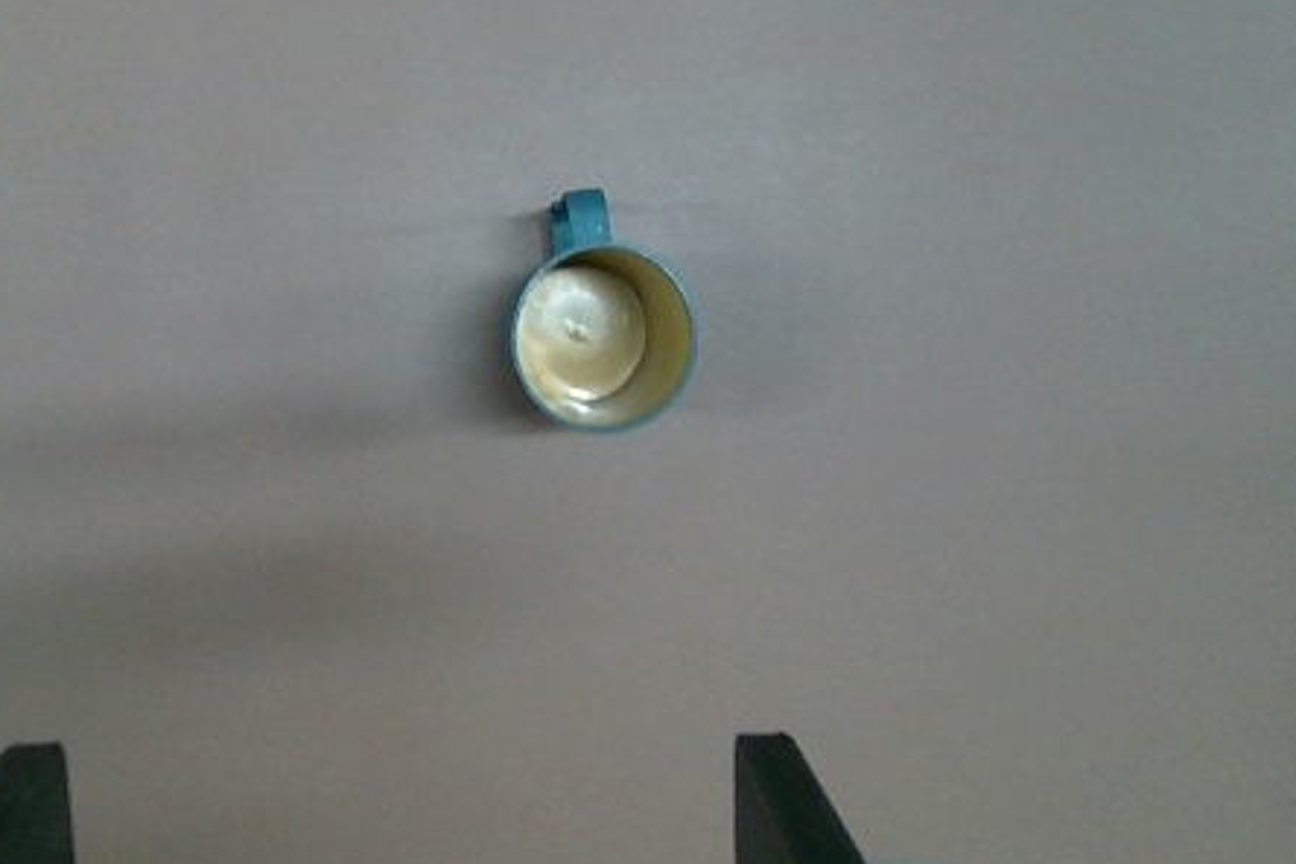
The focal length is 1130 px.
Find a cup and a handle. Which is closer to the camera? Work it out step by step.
Cup: at (602, 331), depth ≈ 58.3 cm
Handle: at (582, 220), depth ≈ 52.6 cm
Depths: 52.6 < 58.3
Answer: handle
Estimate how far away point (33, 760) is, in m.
0.14
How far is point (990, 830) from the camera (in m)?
0.60
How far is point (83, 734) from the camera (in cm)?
58.3
